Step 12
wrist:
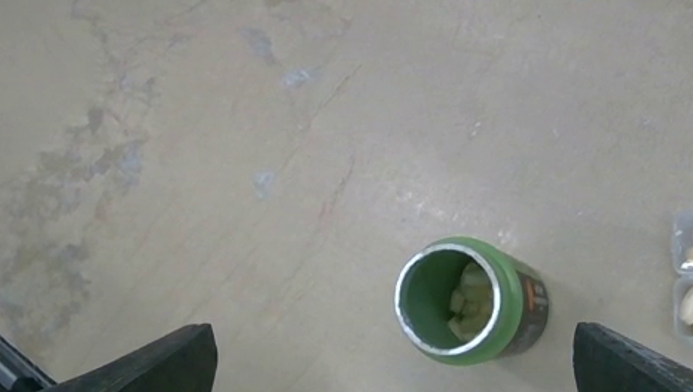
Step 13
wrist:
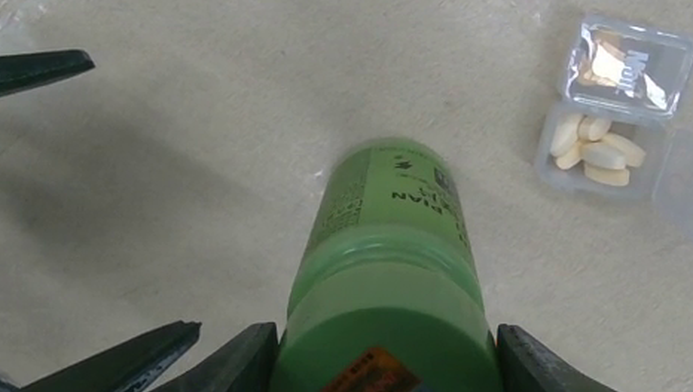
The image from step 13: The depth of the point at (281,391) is 5 in.
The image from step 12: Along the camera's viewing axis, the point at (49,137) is 19 in out.
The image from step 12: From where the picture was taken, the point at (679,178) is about 12 in away.
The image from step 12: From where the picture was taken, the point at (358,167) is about 15 in away.
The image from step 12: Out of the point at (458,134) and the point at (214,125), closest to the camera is the point at (458,134).
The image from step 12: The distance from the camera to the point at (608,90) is 13 in.
